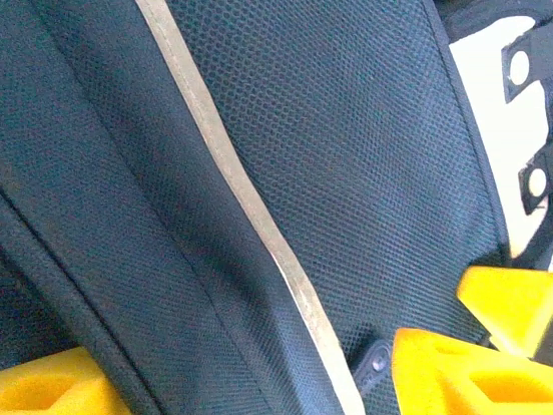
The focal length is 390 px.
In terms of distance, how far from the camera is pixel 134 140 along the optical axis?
3.30 inches

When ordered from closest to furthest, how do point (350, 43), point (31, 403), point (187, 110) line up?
point (31, 403) → point (187, 110) → point (350, 43)

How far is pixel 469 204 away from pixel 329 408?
0.097 m

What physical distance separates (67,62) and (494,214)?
16.7cm

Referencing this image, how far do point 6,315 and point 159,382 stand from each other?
3.4 centimetres

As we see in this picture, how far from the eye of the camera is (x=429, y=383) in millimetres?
75

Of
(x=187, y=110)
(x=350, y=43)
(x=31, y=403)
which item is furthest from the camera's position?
(x=350, y=43)

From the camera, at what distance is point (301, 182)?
0.366 feet

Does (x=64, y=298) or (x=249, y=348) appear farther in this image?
(x=249, y=348)

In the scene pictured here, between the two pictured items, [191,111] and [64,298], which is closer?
[64,298]

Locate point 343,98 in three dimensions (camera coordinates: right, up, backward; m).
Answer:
(0.020, 0.033, -0.120)

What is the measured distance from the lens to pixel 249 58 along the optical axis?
9.8 centimetres

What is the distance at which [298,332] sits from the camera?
11.2 cm

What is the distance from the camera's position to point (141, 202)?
0.087 metres

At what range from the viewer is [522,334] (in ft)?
0.470

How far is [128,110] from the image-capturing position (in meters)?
0.082

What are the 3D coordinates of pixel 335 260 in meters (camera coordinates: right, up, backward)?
(0.018, -0.016, -0.121)

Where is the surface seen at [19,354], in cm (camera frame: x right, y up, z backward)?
(-5.3, -3.0, -7.9)

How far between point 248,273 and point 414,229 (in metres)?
0.069

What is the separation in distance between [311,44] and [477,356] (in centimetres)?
8.7

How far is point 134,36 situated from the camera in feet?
0.265

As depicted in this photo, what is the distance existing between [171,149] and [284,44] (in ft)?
0.141

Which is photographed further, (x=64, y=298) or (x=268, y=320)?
(x=268, y=320)
